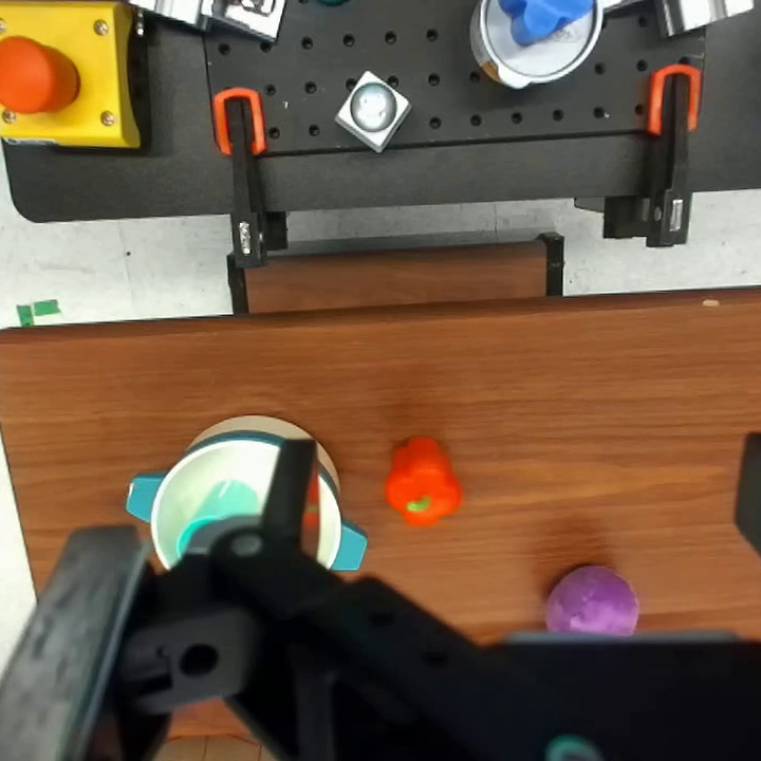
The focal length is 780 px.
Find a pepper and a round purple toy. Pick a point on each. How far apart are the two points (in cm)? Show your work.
Pepper: at (423, 495), depth ~ 50.6 cm
Round purple toy: at (592, 600), depth ~ 55.3 cm
Difference across the image ~ 14.7 cm
Depth difference = 55.3 - 50.6 = 4.7 cm
Straight-line distance = sqrt(difference across the image**2 + depth difference**2) = sqrt(14.7**2 + 4.7**2) = 15.4 cm
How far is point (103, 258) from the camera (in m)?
1.325
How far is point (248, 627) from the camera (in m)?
0.105
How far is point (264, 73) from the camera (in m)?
0.483
